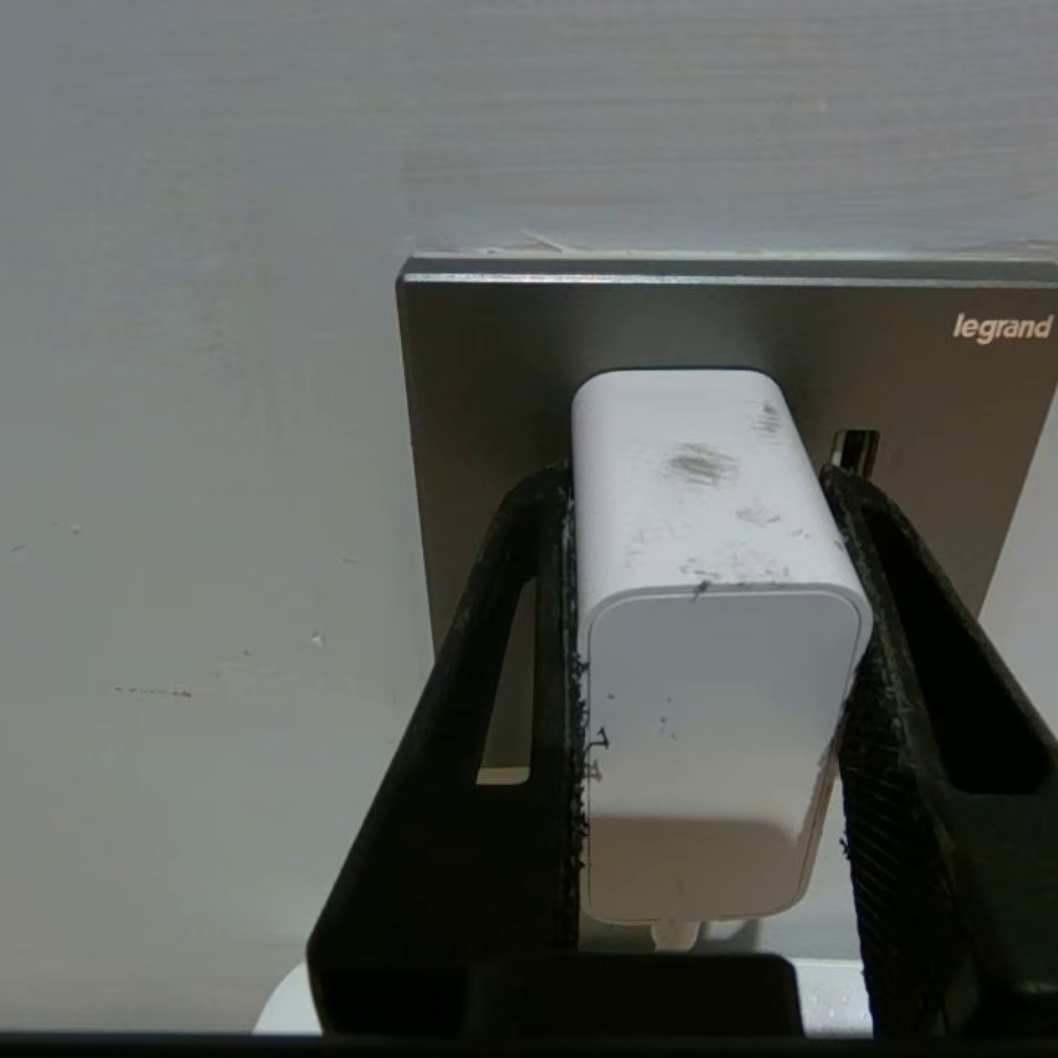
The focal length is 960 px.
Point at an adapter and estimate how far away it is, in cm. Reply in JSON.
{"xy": [719, 648], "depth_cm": 9.7}
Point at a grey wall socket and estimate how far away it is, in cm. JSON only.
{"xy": [498, 353], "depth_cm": 11.8}
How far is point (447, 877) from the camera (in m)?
0.073
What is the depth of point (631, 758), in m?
0.105
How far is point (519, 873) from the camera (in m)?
0.074
